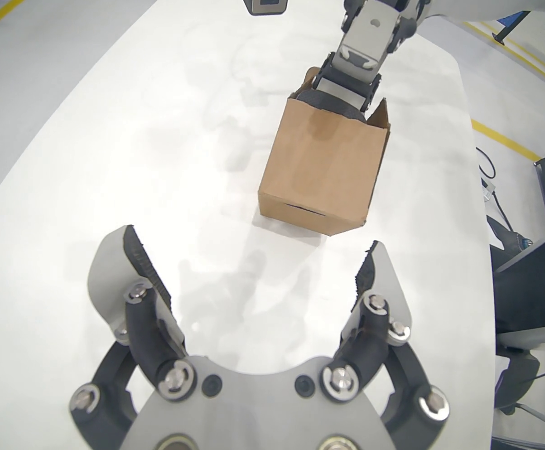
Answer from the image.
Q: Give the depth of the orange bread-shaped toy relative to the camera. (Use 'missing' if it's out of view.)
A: missing
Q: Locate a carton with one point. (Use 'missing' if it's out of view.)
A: (324, 171)
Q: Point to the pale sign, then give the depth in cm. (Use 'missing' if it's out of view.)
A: missing
